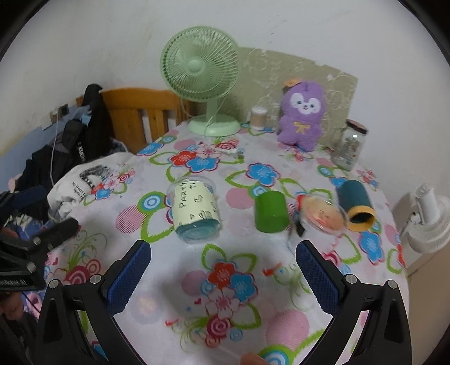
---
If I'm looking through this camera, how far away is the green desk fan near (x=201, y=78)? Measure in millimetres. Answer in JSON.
{"estimate_mm": 353}
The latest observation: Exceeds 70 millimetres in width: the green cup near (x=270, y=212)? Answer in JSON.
{"estimate": false}
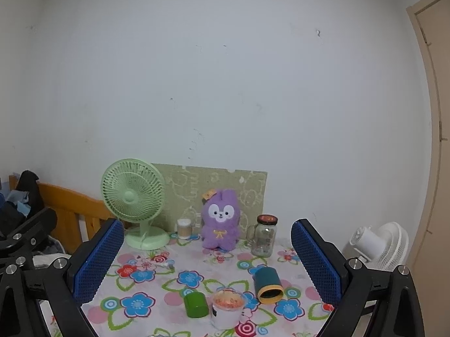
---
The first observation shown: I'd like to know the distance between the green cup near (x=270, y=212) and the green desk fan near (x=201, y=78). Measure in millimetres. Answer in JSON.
{"estimate_mm": 348}
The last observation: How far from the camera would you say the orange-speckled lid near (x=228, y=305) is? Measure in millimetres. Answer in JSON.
{"estimate_mm": 329}
